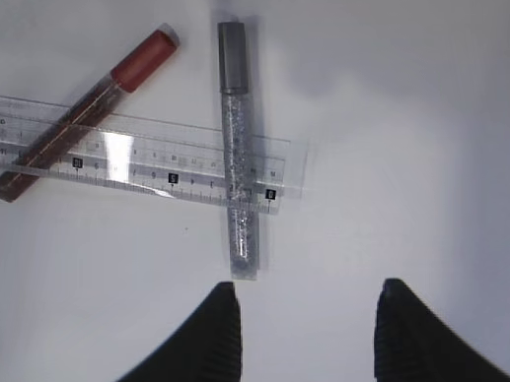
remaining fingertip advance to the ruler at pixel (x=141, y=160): 13.0 centimetres
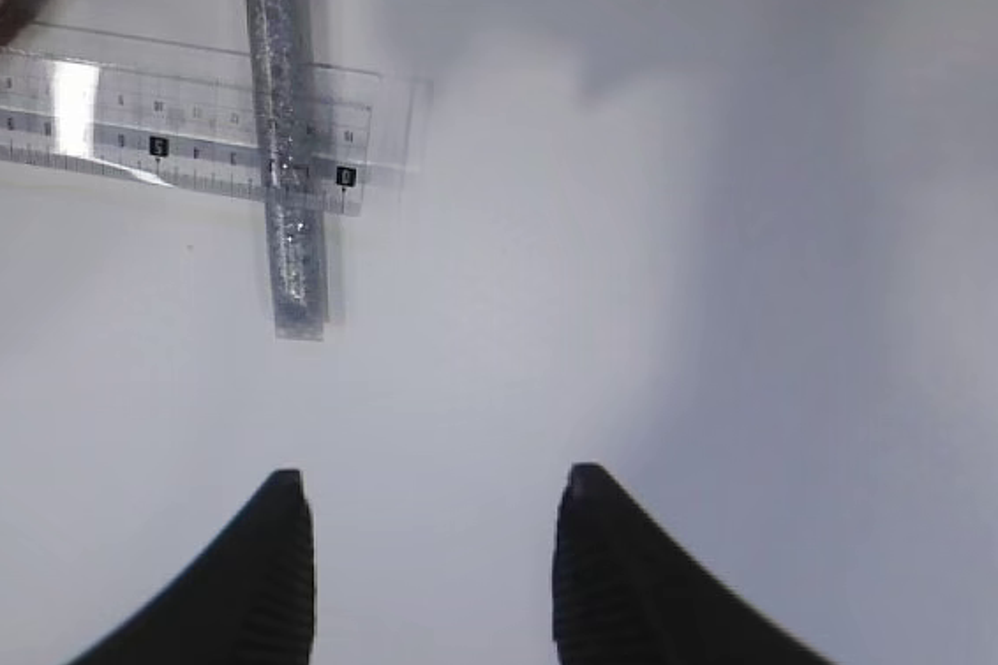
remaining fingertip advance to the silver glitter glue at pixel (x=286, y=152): 12.5 centimetres
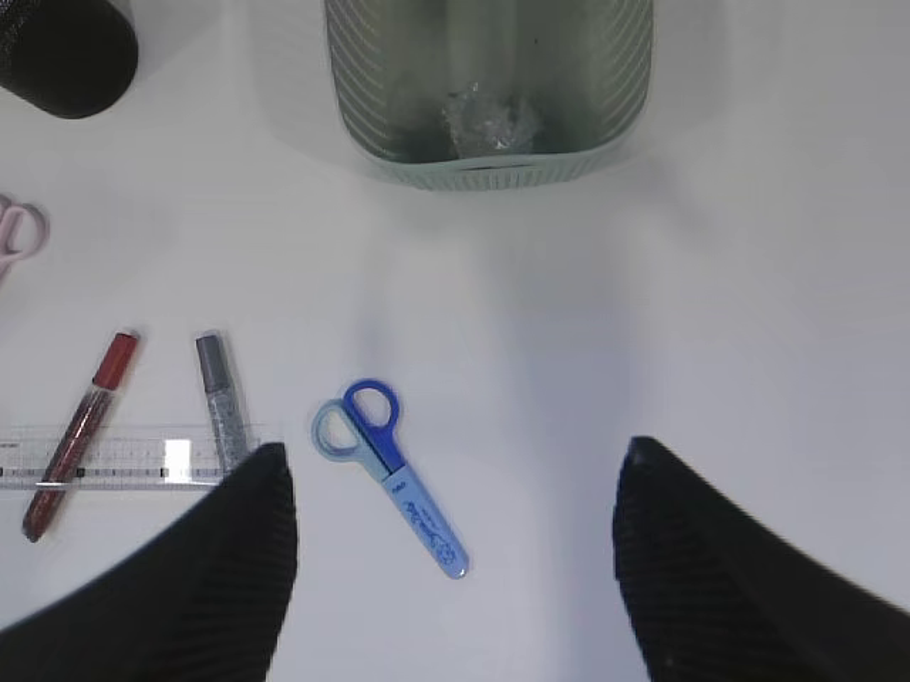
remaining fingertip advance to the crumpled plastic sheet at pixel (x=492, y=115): 32.2 centimetres
